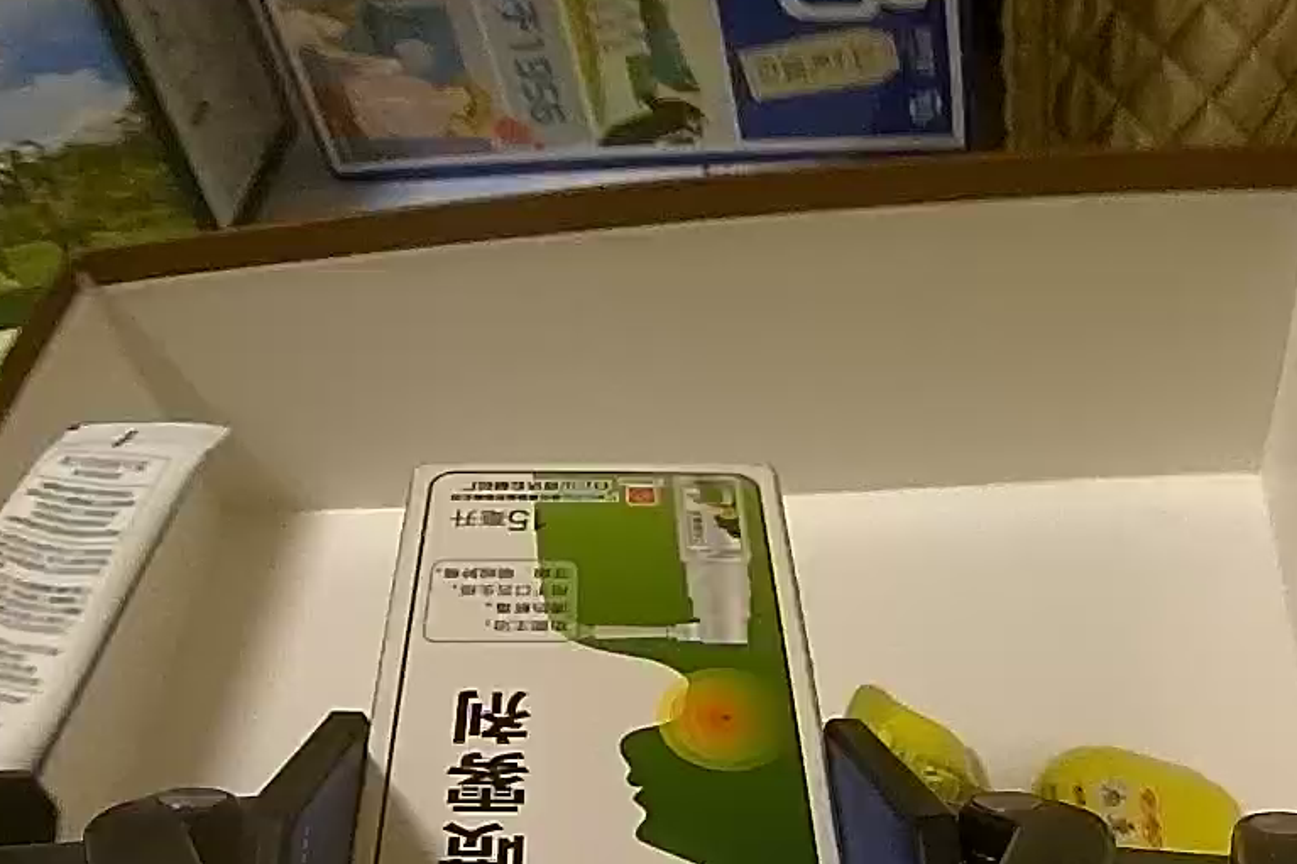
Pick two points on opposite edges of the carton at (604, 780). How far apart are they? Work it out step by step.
Physical size ≈ 4.5 cm
Opposite edges: (386, 780), (817, 780)
Apparent size = 817 - 386 = 431 px
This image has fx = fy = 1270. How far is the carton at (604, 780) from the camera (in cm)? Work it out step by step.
Distance = focal length · physical size / apparent size = 1270 · 4.5 / 431 = 13.3 cm
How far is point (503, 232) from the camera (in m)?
0.318
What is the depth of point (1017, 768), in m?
0.303
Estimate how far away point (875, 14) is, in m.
0.436
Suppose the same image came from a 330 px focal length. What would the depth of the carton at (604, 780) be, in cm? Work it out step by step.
Distance = focal length · physical size / apparent size = 330 · 4.5 / 431 = 3.4 cm
